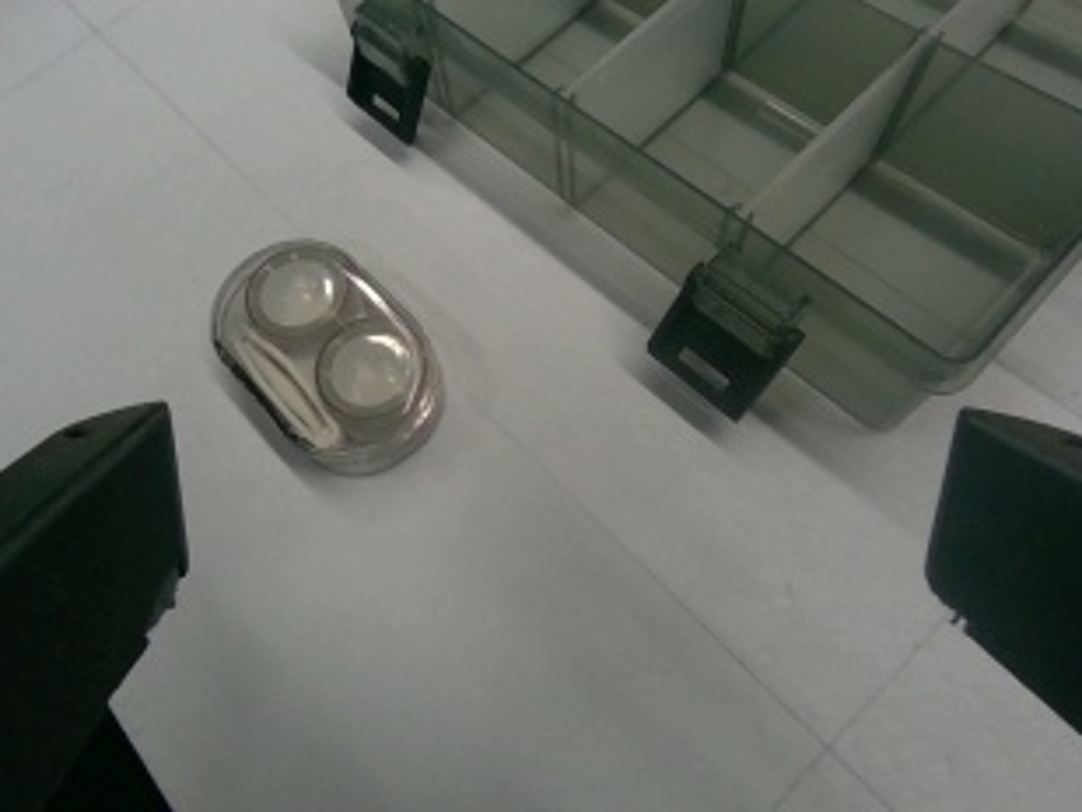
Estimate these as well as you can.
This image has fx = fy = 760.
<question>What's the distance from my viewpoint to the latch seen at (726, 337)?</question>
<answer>0.16 metres</answer>
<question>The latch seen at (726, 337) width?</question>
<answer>0.03 metres</answer>
